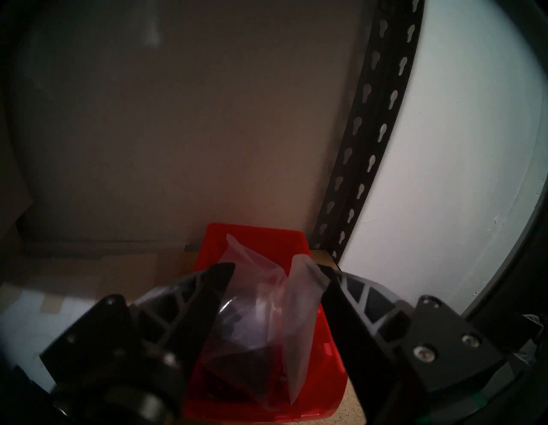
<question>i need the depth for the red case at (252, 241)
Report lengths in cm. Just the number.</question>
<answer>21.7</answer>
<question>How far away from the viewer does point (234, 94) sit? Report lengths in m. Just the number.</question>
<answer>0.212</answer>
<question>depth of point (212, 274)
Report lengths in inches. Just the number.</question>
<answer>3.9</answer>
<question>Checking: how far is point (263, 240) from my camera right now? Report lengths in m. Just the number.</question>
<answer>0.219</answer>
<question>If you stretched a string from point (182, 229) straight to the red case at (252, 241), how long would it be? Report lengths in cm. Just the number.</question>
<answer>12.5</answer>
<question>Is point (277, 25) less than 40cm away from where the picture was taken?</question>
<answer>yes</answer>
